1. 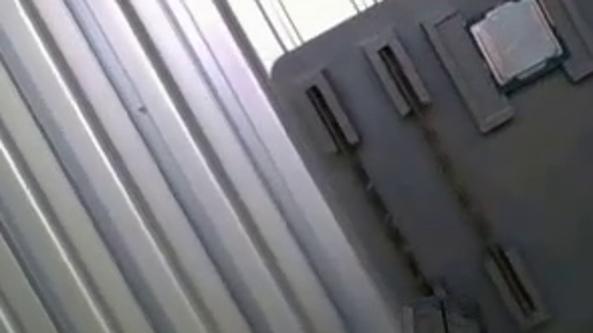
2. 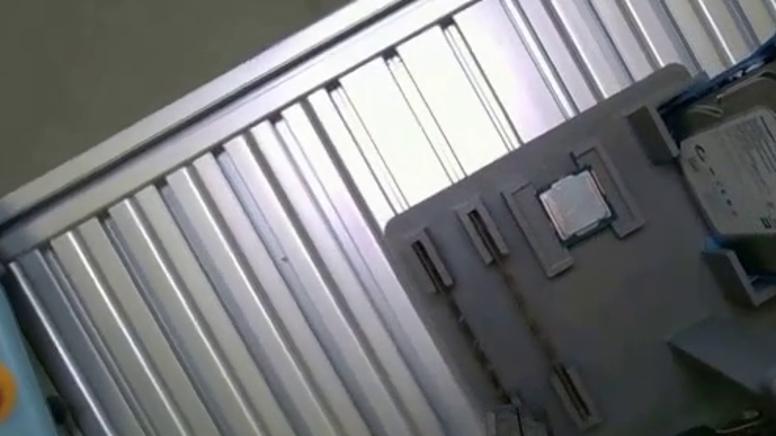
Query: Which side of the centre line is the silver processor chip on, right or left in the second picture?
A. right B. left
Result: A
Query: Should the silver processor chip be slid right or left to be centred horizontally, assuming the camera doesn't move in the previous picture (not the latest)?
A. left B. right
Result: A
